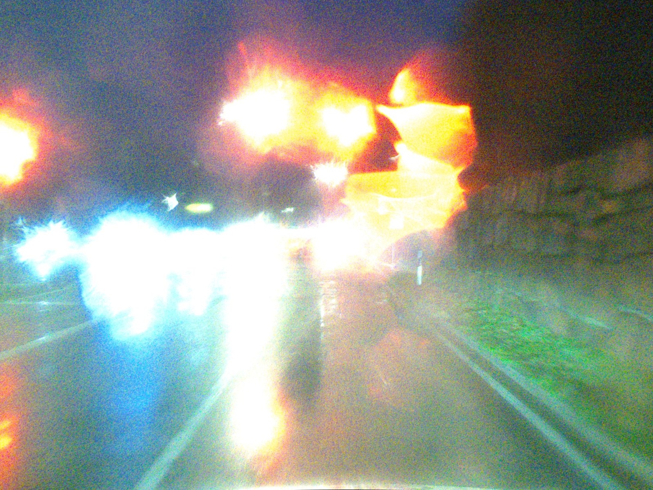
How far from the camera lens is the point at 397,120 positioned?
28.3 m

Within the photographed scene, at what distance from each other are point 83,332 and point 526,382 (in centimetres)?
673

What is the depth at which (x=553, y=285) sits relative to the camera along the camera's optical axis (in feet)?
31.4

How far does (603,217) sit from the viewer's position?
8175 millimetres

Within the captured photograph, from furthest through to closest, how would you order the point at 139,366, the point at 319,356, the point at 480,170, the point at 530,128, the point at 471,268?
1. the point at 480,170
2. the point at 530,128
3. the point at 471,268
4. the point at 319,356
5. the point at 139,366

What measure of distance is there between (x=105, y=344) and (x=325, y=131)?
2054cm

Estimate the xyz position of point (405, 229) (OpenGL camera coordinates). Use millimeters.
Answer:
(3446, 648, -28603)

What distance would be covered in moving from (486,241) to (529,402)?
7459 mm

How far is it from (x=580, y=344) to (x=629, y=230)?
1.58m

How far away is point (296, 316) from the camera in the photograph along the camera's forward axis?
12.8 m

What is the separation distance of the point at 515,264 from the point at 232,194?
1117 inches

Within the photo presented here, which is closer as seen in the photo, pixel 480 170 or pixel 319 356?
pixel 319 356

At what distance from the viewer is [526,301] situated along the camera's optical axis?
424 inches

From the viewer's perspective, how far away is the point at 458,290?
633 inches

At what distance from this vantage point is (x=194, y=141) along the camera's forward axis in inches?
1487

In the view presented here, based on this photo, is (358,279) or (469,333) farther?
(358,279)

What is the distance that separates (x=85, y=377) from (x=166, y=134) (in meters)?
31.6

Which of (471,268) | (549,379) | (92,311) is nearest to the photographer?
(549,379)

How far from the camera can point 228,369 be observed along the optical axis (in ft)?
25.0

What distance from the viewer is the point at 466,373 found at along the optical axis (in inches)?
301

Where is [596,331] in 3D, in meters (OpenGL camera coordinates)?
(3.27, -1.00, -7.89)

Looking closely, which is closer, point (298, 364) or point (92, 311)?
point (298, 364)

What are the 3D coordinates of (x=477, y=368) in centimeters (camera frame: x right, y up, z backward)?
(186, -145, -804)
